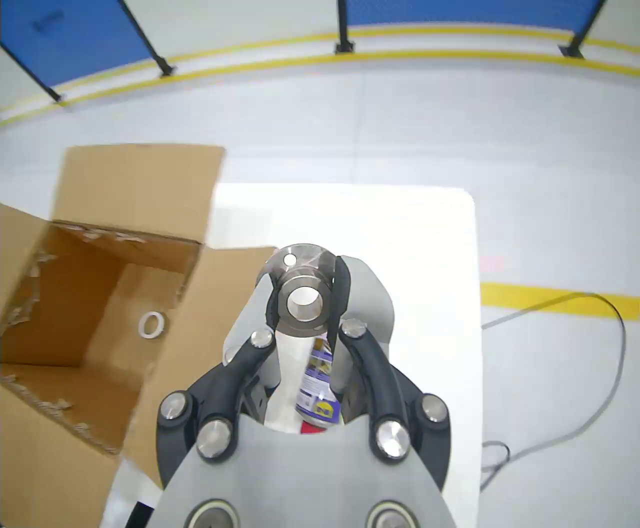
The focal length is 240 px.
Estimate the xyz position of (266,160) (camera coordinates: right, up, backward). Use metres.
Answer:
(-0.284, 0.582, -1.392)

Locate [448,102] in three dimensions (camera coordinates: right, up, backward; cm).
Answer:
(77.8, 93.3, -137.0)

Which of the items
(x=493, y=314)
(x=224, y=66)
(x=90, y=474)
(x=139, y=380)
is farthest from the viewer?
(x=224, y=66)

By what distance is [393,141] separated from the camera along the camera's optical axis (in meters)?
1.313

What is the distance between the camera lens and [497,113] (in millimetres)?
1292

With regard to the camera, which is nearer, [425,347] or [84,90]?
[425,347]

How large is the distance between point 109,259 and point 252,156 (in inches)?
44.64

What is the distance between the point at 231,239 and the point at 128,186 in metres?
0.184

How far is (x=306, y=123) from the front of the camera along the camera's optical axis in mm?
1467

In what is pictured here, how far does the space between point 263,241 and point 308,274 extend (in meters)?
0.349

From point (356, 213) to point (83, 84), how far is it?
313.8 cm

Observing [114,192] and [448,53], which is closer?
[114,192]

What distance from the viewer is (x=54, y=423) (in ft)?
0.818

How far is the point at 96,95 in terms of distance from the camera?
1988mm

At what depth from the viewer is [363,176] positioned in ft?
4.097

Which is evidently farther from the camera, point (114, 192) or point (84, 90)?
point (84, 90)

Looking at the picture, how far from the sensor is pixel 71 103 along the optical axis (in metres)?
2.018

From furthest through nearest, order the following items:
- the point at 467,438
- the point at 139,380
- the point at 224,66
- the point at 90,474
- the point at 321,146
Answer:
the point at 224,66 → the point at 321,146 → the point at 139,380 → the point at 467,438 → the point at 90,474

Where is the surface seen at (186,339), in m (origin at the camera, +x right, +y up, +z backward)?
(-0.133, -0.080, -0.251)

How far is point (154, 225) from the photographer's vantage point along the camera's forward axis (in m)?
0.305

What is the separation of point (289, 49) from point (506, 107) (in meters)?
1.545

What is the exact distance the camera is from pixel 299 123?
1.478 m

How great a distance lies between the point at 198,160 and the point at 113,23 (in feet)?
8.135
